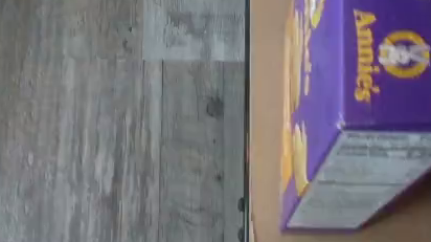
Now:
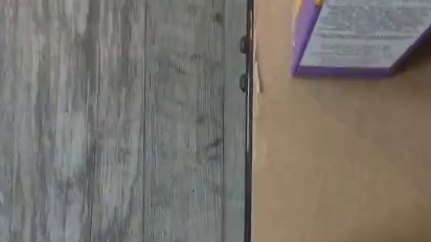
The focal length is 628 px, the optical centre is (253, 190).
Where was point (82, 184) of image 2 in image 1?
out of view
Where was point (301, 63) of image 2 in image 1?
[288, 225]
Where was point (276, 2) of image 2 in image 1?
[267, 174]
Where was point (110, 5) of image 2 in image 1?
[131, 170]
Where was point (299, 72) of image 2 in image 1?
[286, 230]
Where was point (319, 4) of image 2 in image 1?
[300, 197]
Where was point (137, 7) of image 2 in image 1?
[153, 171]
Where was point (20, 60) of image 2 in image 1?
[56, 215]
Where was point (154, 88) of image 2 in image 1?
[166, 236]
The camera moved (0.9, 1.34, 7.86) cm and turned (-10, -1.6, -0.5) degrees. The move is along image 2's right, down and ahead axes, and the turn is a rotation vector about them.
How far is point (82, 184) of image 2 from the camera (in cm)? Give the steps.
In image 1: out of view, so can't triangulate
Depth ~ 37.0 cm
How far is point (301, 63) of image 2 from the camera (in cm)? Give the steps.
In image 1: (288, 225)
Lens distortion: small
With the camera's turn undone = (288, 225) rotated by (10, 1.6, 0.5) degrees = (306, 115)
Parallax in y = 115 - 63 = 52 px
Pixels from centre = 115 - 190 = -75 px
Depth = (focal length * move down - pixels from centre * move ahead) / parallax = (628 * 1.34 - (-75) * 7.86) / 52 = (841.52 - (-589.5)) / 52 = 1431.02 / 52 = 27.5 cm
